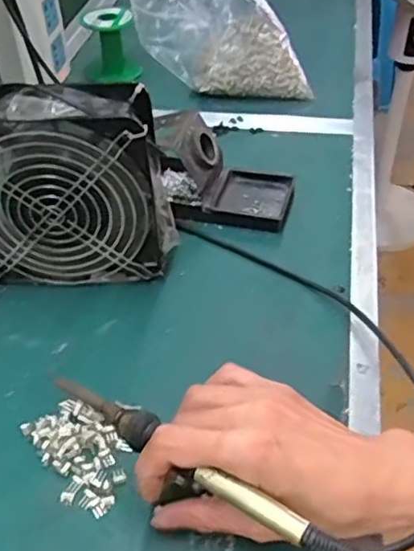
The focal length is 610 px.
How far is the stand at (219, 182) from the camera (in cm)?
53.9
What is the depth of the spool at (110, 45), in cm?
75.1
